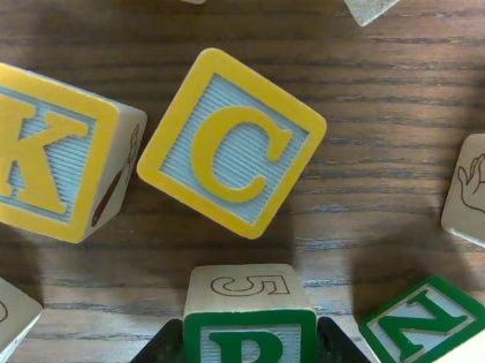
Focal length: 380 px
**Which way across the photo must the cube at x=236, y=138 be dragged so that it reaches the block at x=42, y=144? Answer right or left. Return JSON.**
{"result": "left"}

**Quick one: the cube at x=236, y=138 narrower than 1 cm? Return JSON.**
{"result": false}

